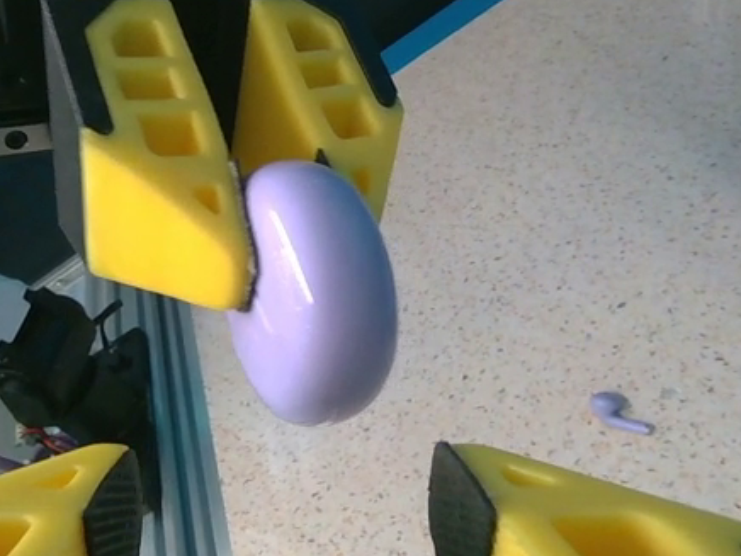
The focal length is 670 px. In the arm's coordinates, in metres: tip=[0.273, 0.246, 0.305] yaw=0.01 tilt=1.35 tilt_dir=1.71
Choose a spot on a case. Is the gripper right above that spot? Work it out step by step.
Case: at (323, 306)
Spot straight below the gripper: below the picture
Error right in the picture ≈ 0.010 m
Error up in the picture ≈ 0.024 m
Picture right, in the arm's axes = (cos(yaw), sin(yaw)) = (cos(0.01), sin(0.01)) = (1.000, 0.010)
Picture up, in the arm's axes = (-sin(yaw), cos(yaw)) = (-0.010, 1.000)
Move = error right × picture right + error up × picture up = 0.010 × (1.000, 0.010) + 0.024 × (-0.010, 1.000) = (0.010, 0.024) m
Target = tip + move = (0.273, 0.246) + (0.010, 0.024) = (0.283, 0.270) m
Distance to move = √(0.010² + 0.024²) = 0.026 m
Lined up (within 0.02 m)? 0.026 ≥ 0.02, so no
